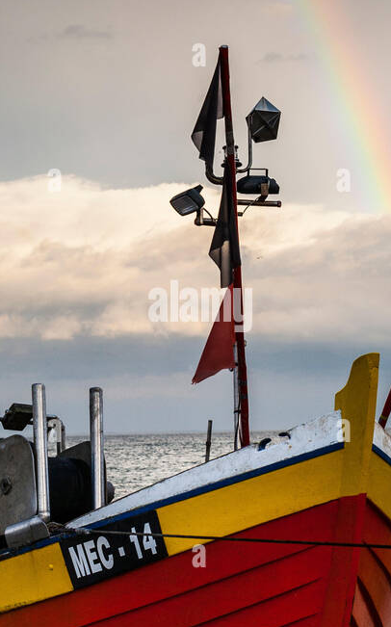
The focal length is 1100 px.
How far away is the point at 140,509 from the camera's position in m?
6.21

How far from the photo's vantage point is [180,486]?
6.18 metres

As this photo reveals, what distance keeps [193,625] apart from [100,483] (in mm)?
1255

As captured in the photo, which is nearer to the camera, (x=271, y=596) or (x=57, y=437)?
(x=271, y=596)

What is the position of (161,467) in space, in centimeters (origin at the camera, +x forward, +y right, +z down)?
(7824, -243, 1101)

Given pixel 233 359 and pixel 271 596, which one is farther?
pixel 233 359

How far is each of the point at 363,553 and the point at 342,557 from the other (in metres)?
0.21

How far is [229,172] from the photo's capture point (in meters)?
7.82

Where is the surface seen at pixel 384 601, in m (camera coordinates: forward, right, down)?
(6.81, 1.18, 1.80)

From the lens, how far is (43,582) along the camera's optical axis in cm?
639

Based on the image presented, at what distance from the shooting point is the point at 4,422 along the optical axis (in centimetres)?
757

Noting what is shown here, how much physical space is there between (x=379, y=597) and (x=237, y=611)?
3.39 ft

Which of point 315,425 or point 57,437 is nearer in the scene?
point 315,425

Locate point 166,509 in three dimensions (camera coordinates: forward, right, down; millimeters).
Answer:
(6169, -165, 1107)

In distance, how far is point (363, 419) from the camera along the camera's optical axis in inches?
237

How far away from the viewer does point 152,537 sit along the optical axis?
6164 mm

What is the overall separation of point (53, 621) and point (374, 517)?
197 cm

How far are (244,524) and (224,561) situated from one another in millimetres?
244

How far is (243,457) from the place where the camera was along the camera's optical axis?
241 inches

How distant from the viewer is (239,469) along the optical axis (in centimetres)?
613

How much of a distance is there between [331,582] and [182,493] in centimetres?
98
